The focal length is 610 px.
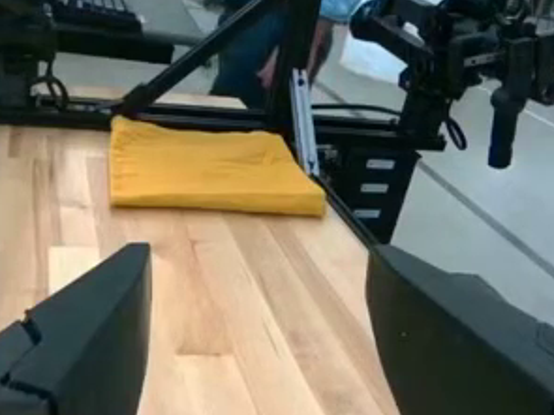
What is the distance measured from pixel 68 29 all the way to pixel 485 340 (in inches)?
43.45

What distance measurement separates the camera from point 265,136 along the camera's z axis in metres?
0.864

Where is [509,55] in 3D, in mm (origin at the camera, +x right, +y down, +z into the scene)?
(312, -207, 848)

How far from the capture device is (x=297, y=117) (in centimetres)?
85.3

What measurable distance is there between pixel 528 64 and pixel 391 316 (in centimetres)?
83.5

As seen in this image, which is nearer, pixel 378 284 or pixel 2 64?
pixel 378 284

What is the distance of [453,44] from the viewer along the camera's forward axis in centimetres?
88.3

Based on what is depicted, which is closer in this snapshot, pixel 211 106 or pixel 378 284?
pixel 378 284

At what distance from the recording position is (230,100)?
3.147 ft

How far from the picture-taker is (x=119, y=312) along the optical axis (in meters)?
0.080

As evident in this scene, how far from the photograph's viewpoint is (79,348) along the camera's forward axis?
0.067 m

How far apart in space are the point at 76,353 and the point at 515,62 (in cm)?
87.9

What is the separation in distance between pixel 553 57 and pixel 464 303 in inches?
33.82

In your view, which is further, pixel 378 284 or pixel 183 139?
pixel 183 139

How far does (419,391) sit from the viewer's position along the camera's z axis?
0.296ft

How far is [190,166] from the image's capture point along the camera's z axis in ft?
2.387

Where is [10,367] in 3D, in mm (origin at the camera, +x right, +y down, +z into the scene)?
(-28, 17, 61)

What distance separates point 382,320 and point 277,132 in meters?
0.803

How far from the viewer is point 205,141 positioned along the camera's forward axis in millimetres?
801

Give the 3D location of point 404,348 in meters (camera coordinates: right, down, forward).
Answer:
(0.018, 0.021, 0.094)

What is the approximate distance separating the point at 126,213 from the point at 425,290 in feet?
1.800
